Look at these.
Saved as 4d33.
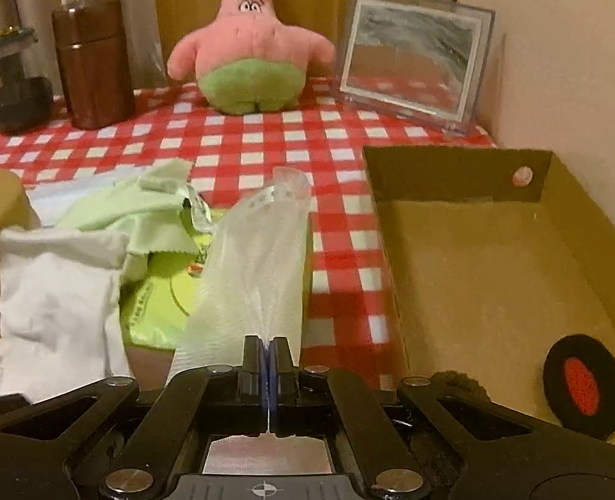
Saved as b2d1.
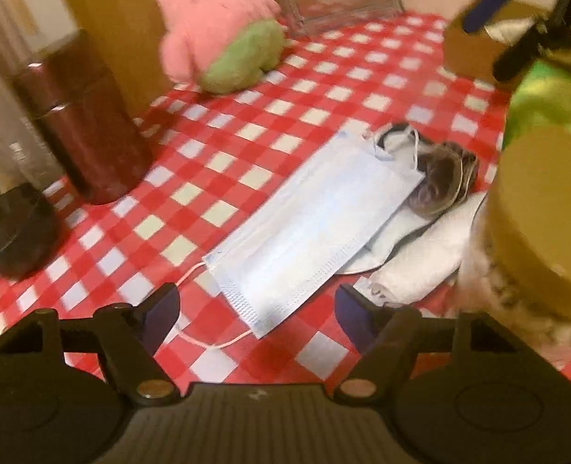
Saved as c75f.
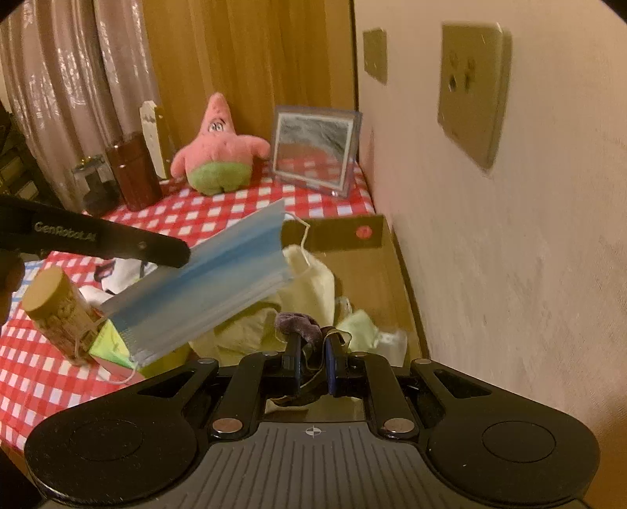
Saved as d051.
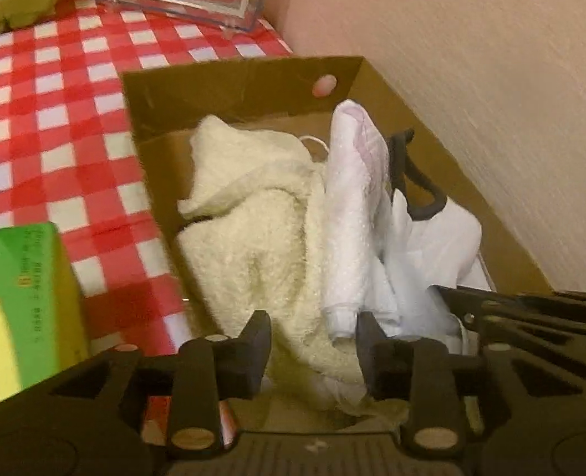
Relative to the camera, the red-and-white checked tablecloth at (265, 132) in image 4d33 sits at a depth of 589 mm.
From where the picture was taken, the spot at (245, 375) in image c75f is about 87 mm away.
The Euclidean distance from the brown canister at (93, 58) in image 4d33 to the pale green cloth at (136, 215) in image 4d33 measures 442 mm.
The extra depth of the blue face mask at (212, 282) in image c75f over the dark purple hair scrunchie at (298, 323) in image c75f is 73 mm.
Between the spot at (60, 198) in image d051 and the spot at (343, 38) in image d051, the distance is 302 mm.
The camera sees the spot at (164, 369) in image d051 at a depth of 86 mm.
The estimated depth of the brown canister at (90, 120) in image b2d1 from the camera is 308 mm.
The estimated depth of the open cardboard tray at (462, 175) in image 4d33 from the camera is 444 mm.
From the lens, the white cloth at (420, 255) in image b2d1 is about 204 mm away.
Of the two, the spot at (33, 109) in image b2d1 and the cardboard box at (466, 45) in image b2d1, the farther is the cardboard box at (466, 45) in image b2d1.
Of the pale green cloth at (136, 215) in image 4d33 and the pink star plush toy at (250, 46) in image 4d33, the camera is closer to the pale green cloth.
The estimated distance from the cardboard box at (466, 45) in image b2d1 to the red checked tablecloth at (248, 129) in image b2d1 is 294 mm.
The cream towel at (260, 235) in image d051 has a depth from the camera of 183 mm.
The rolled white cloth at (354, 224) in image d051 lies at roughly 164 mm from the camera.
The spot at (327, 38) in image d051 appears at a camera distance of 402 mm.
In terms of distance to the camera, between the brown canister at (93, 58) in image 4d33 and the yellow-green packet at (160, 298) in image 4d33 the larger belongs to the brown canister.
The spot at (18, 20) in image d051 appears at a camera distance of 344 mm.
